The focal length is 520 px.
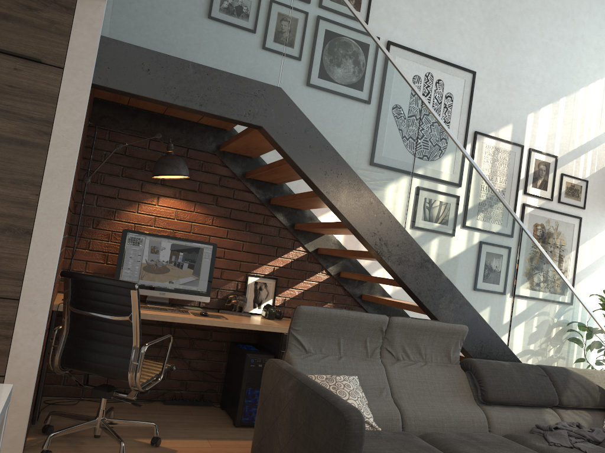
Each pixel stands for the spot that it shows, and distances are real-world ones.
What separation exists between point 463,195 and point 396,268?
2.57ft

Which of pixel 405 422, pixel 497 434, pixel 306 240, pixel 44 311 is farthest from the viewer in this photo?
pixel 306 240

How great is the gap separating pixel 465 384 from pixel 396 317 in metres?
0.67

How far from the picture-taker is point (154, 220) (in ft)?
13.4

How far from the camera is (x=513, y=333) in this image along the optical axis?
396 centimetres

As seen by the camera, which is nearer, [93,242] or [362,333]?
[362,333]

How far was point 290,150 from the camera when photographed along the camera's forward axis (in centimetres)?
323

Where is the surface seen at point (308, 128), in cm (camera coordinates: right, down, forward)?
(4, -61, 327)

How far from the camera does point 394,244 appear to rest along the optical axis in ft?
11.5

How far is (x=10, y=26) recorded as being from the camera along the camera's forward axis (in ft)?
8.21

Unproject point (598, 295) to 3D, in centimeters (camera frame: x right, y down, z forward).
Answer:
(323, 75, 573)

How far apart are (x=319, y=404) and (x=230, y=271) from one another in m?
2.10

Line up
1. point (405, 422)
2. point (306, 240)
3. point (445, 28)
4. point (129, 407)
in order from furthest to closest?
1. point (445, 28)
2. point (306, 240)
3. point (129, 407)
4. point (405, 422)

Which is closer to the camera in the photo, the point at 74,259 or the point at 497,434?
the point at 497,434

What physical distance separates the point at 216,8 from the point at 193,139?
129 cm

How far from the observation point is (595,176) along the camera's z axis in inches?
235

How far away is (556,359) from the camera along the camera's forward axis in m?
4.13

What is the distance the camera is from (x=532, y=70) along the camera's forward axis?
18.4ft

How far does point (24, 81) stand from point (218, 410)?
2.73 meters

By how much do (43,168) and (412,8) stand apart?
3832mm

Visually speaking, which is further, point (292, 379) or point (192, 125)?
point (192, 125)

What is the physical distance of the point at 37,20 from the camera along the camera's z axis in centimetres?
255

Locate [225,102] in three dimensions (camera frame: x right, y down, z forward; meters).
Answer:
(-0.45, -0.73, 3.07)
